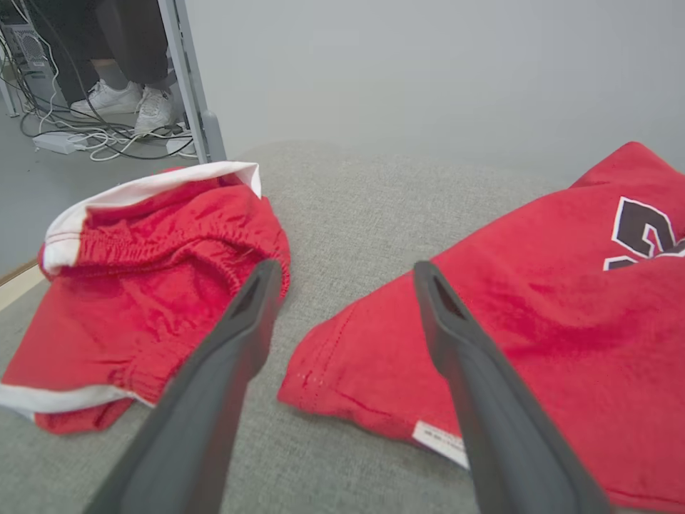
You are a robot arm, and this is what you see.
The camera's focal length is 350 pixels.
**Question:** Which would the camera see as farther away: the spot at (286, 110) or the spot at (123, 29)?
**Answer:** The spot at (123, 29).

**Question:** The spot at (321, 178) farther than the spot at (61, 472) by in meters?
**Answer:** 0.190 m.

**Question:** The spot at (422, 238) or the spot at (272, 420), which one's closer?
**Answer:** The spot at (272, 420).

